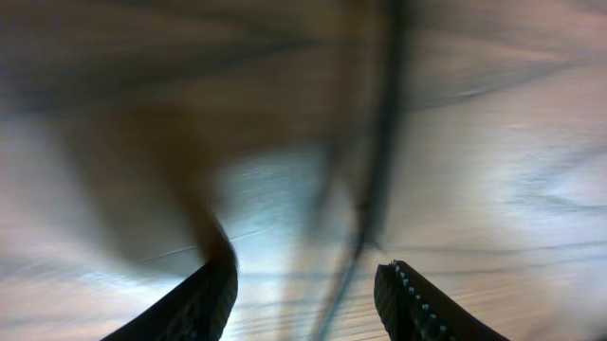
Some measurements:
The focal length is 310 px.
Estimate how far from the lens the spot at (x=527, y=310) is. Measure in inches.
6.6 inches.
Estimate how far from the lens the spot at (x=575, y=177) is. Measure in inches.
4.6 inches.
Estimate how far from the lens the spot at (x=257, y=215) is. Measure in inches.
3.5 inches.
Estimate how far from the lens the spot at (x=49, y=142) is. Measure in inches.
2.5 inches.
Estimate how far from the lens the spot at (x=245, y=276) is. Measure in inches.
3.9 inches.
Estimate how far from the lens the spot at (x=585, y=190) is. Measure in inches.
4.8 inches.
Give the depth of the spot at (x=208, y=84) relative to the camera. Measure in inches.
2.6 inches.
